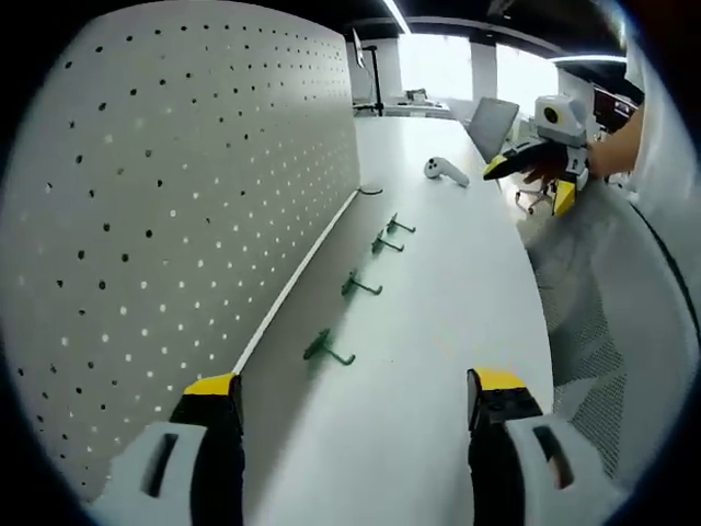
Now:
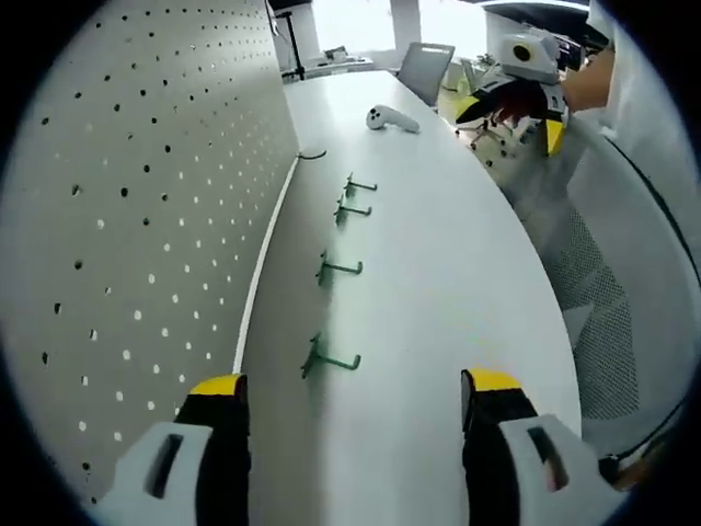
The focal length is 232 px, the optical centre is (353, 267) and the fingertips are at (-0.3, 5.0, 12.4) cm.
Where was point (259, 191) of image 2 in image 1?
[308, 218]
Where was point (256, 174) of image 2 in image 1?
[312, 201]
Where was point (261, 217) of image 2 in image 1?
[304, 241]
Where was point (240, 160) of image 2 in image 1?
[300, 183]
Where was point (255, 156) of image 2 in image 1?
[318, 182]
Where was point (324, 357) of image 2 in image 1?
[328, 348]
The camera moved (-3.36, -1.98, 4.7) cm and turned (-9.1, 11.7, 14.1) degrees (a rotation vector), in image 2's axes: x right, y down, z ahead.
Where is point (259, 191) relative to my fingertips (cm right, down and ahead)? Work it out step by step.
Match in image 1: (308, 218)
Lens distortion: too large to triangulate
Depth ≈ 26.4 cm
Right of the camera ≈ -12.0 cm
Down from the camera ≈ -9.7 cm
Offset = (right, down, depth) - fingertips = (-12.0, -9.7, 26.4) - (-0.3, 5.0, 12.4) = (-11.7, -14.7, 14.0) cm
Is that point where the fingertips would close? no
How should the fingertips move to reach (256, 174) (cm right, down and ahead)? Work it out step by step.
Match in image 1: (312, 201)
Lens distortion: too large to triangulate
Depth ≈ 25.6 cm
Right of the camera ≈ -12.2 cm
Down from the camera ≈ -11.7 cm
Offset = (right, down, depth) - fingertips = (-12.2, -11.7, 25.6) - (-0.3, 5.0, 12.4) = (-11.9, -16.7, 13.2) cm
Is that point where the fingertips would close? no
